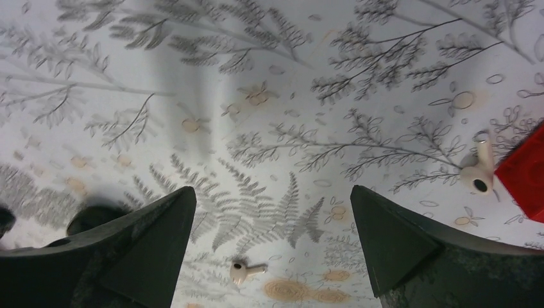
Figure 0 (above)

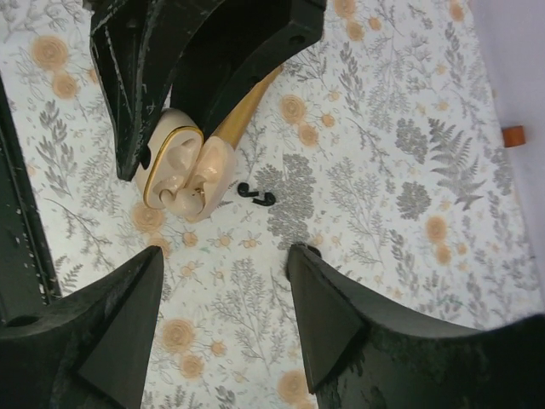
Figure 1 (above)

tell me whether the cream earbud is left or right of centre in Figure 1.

left

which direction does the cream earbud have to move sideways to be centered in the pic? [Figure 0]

left

